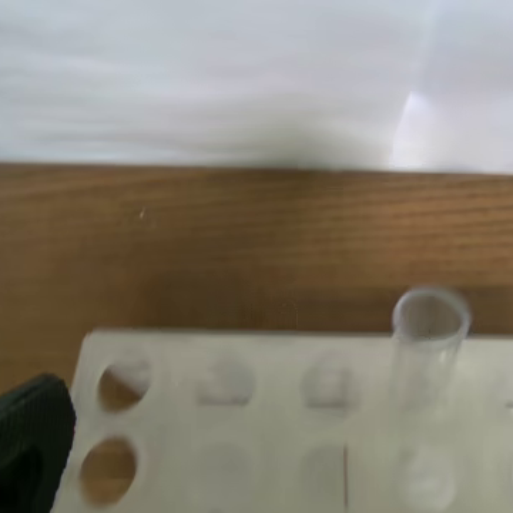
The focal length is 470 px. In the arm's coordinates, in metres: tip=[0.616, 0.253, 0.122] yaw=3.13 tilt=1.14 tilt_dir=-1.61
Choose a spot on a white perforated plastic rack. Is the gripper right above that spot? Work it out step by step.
White perforated plastic rack: at (264, 429)
Going straight down, the gripper lands at: (301, 436)
Gap right in the picture ≈ -0.011 m
Gap up in the picture ≈ 0.002 m
Picture right, in the arm's axes = (cos(yaw), sin(yaw)) = (cos(3.13), sin(3.13)) = (-1.000, 0.012)
Picture up, in the arm's axes = (-sin(yaw), cos(yaw)) = (-0.012, -1.000)
Move = gap right * picture right + gap up * picture up = -0.011 * (-1.000, 0.012) + 0.002 * (-0.012, -1.000) = (0.011, -0.002) m
New position = tip + move = (0.616, 0.253) + (0.011, -0.002) = (0.627, 0.251) m
Length of the move = sqrt(0.011^2 + (-0.002)^2) = 0.011 m
Lined up (within 0.02 m)? 0.011 < 0.02, so yes
